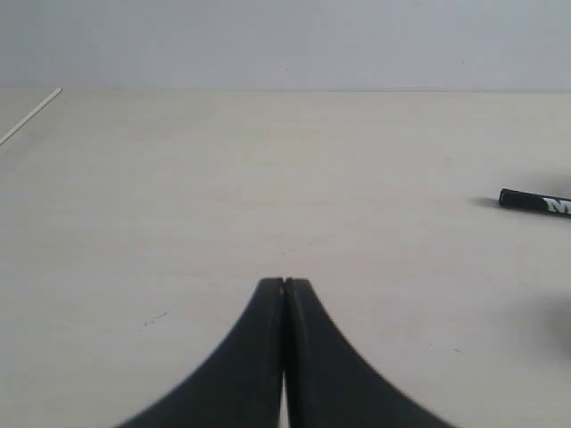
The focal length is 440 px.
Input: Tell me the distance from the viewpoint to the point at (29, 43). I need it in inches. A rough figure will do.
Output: Approx. 25 in
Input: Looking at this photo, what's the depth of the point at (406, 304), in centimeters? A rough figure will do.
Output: Approx. 33 cm
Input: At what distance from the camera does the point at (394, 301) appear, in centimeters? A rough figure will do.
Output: Approx. 34 cm
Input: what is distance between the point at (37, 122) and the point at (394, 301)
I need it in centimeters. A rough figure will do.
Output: Approx. 51 cm
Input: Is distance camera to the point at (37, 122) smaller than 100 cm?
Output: Yes
